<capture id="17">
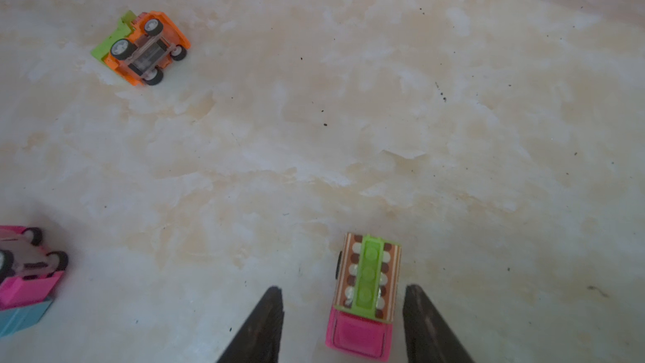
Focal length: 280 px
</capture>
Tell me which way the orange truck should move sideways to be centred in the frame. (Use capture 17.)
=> right
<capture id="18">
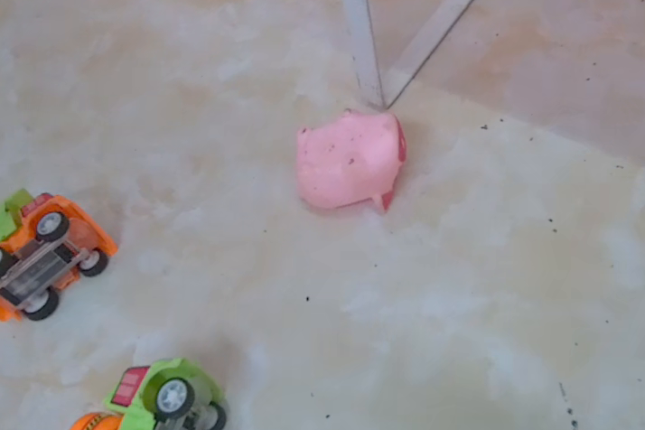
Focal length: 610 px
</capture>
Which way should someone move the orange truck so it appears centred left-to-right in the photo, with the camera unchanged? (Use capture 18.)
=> right
